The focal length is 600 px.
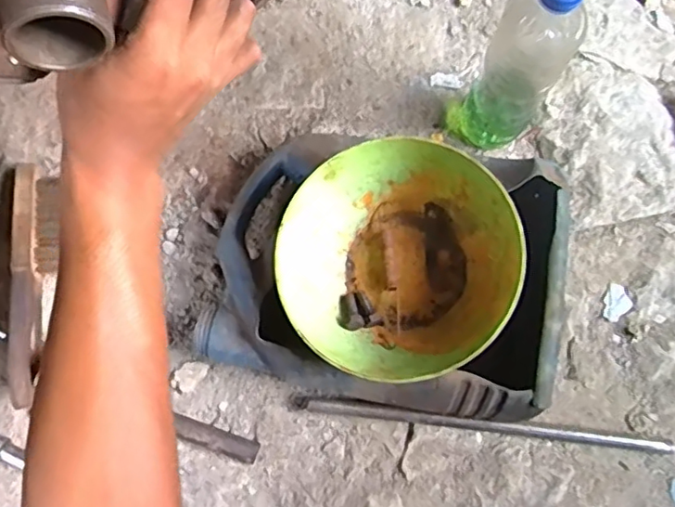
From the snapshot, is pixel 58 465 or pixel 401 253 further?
pixel 401 253

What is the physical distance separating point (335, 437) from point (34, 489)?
0.987 ft

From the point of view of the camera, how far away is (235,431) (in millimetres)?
549

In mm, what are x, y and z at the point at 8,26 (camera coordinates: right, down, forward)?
(-120, -83, 219)

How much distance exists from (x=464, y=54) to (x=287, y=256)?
0.317 metres

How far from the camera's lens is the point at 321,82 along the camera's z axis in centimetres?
63.1

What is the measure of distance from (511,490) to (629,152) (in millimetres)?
343

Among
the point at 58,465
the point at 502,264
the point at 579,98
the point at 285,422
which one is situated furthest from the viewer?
the point at 579,98

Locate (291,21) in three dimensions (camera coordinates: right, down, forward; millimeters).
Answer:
(-49, -247, 638)

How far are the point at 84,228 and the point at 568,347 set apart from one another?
17.59 inches

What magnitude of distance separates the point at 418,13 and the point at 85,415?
535 millimetres

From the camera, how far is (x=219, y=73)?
12.87 inches

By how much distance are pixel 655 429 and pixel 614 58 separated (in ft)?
1.232

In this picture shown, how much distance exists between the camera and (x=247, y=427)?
55.1 cm

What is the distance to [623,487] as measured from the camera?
52.8 centimetres

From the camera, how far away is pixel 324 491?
0.533m

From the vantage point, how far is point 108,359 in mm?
305

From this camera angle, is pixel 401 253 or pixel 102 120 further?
pixel 401 253

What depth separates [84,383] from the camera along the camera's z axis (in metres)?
0.298

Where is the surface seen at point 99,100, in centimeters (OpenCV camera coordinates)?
(-11.8, -7.6, 29.7)

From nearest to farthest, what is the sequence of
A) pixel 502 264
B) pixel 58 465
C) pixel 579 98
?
pixel 58 465 → pixel 502 264 → pixel 579 98

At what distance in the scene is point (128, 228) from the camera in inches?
12.80

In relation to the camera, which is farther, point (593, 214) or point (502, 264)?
point (593, 214)
